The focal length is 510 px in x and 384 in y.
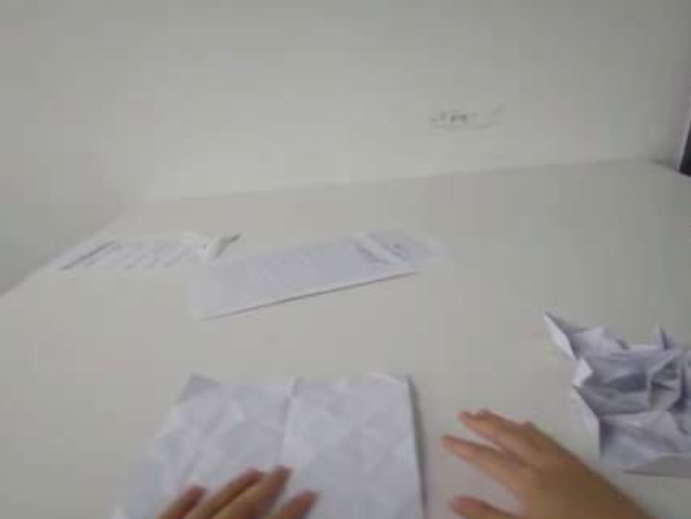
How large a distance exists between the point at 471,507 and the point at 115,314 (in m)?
0.533

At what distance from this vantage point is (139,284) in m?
0.744

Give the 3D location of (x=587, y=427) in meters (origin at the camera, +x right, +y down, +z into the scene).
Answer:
(0.183, 0.169, 0.370)

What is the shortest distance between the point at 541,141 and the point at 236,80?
0.697 metres

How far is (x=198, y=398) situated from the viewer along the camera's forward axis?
465 mm

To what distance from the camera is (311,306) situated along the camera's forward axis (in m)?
0.642

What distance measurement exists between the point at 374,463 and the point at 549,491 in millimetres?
135

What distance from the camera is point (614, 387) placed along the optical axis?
39.7 cm

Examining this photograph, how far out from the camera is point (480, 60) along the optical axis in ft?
3.628

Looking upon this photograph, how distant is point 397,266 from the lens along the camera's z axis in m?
0.720

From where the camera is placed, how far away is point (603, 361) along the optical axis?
42.6 centimetres

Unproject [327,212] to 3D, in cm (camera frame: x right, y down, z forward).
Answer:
(-3.2, -12.4, 101.4)

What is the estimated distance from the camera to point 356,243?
84.0 cm

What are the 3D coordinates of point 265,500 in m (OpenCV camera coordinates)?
(-0.053, 0.216, 0.343)

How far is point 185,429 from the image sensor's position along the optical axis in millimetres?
428
